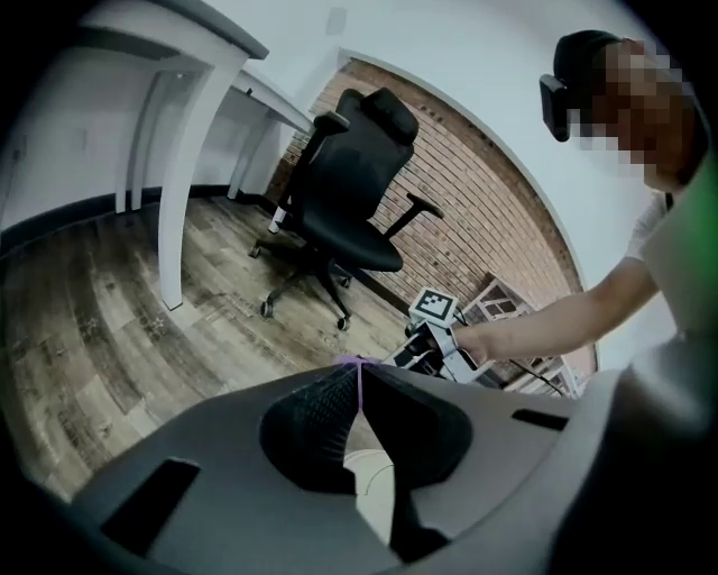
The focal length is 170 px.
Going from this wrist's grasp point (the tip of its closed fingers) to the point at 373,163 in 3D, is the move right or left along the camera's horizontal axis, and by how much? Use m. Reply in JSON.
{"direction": "right", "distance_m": 0.069}

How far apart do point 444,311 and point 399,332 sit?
3.221 ft

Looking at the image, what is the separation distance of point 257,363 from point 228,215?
99.8 centimetres

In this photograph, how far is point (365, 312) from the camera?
1.101m

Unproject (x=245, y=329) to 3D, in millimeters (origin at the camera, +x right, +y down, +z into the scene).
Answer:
(-418, 181, 547)

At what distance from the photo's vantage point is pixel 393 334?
3.623 ft

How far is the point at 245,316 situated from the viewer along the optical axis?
0.584 metres

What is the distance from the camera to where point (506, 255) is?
1053 millimetres

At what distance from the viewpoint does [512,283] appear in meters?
1.114

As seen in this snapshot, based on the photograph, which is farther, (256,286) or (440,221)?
(440,221)

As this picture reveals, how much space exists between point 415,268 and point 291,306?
3.023ft

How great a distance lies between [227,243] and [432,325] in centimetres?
101.9

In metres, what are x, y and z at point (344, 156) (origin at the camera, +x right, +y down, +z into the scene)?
(-0.067, -0.608, 0.725)

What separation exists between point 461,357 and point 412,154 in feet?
3.629

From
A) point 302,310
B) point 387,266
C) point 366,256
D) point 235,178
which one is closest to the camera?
point 366,256

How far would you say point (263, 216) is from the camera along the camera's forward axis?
1205 millimetres

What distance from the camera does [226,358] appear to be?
1.416ft

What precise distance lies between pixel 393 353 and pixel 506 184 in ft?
4.631

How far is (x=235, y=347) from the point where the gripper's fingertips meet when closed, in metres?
0.585

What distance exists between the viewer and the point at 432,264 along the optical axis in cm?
121.4

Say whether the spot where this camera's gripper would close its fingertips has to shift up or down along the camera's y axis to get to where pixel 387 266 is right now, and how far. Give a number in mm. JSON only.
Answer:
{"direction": "up", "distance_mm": 110}

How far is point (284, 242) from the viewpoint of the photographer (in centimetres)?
113.1

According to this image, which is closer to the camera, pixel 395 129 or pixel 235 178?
pixel 395 129

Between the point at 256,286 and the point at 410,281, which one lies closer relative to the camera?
the point at 256,286

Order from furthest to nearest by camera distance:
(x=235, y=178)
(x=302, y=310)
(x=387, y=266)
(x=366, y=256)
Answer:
(x=235, y=178) > (x=302, y=310) > (x=387, y=266) > (x=366, y=256)

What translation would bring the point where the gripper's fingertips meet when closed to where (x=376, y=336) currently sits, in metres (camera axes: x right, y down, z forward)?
(0.098, 0.280, 0.875)

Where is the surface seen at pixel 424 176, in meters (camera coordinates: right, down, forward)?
(0.444, -0.698, 0.999)
